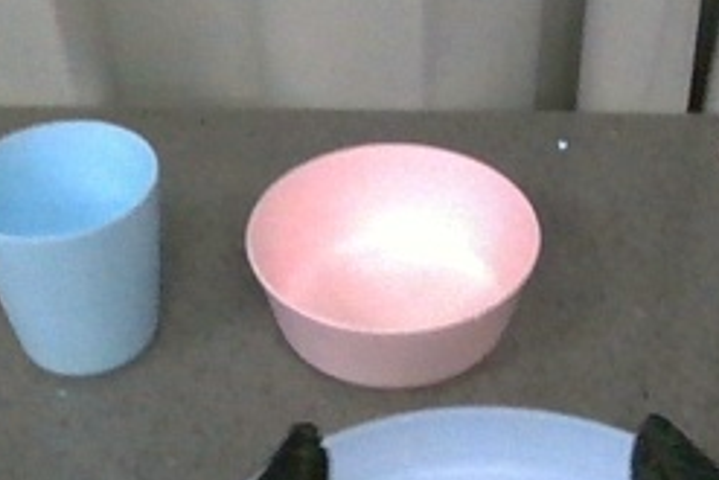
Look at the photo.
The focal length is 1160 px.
**Should someone behind the camera, looking the same way, grab the light blue cup with their right or left hand to avoid reaching across their body?**
Left

**Which way should the camera turn, left or right, for the light blue cup to leave the frame before whatever is at the centre of the current view does?**
Right

